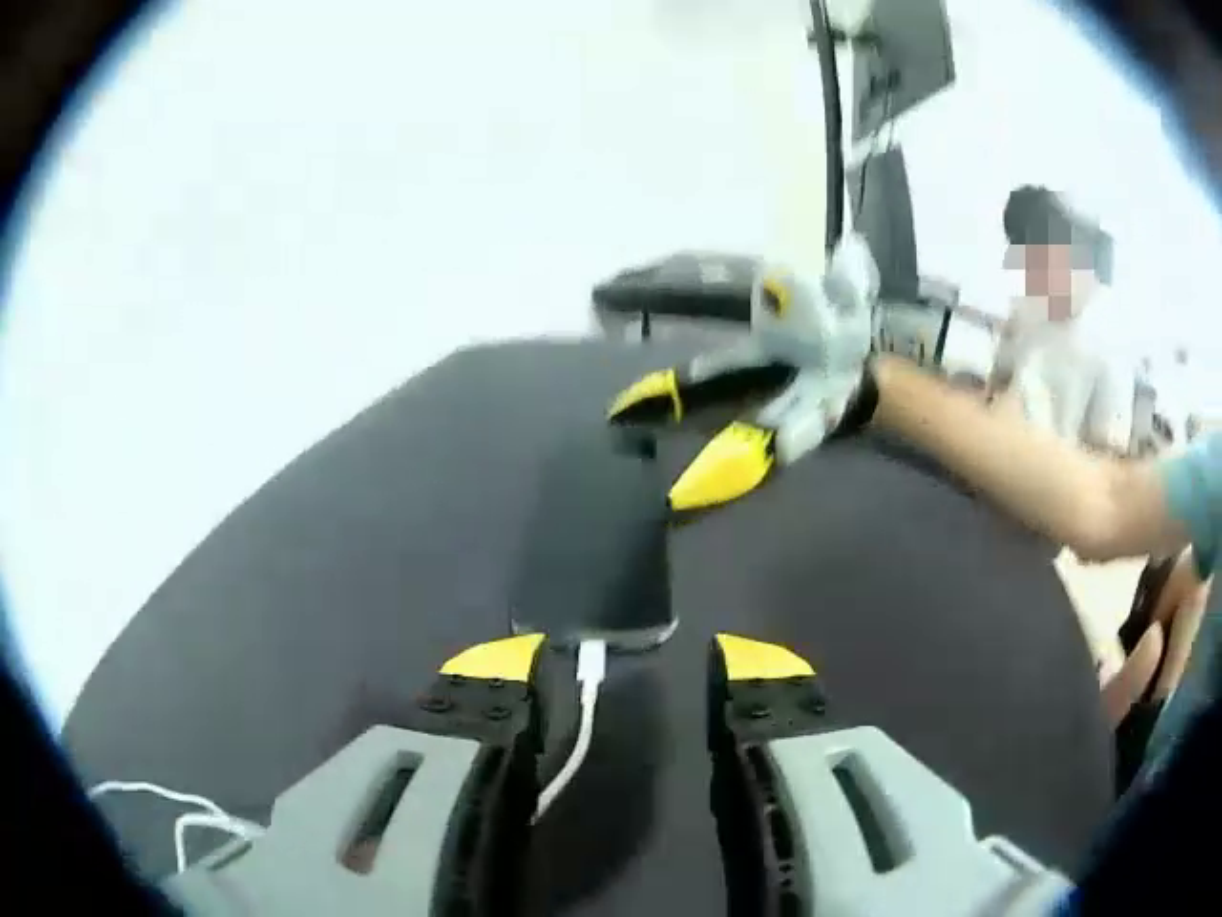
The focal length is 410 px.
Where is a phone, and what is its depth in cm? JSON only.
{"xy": [592, 581], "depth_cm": 20.6}
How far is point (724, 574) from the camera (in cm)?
20.7
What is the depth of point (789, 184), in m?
1.49
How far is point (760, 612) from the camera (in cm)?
18.4
